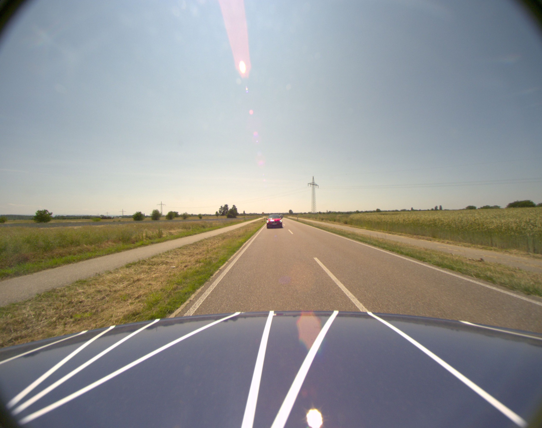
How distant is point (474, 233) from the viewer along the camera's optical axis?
10582mm

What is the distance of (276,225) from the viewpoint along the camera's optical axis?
23204 millimetres

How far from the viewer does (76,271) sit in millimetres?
6902

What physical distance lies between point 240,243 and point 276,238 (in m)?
2.99

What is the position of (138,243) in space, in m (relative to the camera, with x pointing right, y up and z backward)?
(-8.84, -1.82, -12.62)

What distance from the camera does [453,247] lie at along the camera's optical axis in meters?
10.5

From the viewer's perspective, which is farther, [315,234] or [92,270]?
[315,234]

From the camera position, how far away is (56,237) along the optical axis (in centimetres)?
907

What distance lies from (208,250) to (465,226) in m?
15.0

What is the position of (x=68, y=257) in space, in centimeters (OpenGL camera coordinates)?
(-908, -186, -847)

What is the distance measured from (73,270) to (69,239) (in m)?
3.43

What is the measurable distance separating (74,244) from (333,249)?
41.5ft

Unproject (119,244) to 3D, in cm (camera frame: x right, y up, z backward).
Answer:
(-924, -172, -1154)

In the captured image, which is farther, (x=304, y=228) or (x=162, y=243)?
(x=304, y=228)

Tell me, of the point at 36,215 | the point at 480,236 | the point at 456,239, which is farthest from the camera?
the point at 36,215

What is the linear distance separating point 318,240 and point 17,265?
12835mm

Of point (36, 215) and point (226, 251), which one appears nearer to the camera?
point (226, 251)

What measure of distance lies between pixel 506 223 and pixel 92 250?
2076cm

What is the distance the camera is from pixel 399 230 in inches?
669

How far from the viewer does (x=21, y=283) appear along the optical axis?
583 cm

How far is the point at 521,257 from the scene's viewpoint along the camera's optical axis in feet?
25.4

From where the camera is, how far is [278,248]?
9473 mm

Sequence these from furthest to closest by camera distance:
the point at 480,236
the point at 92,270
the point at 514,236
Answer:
the point at 480,236, the point at 514,236, the point at 92,270
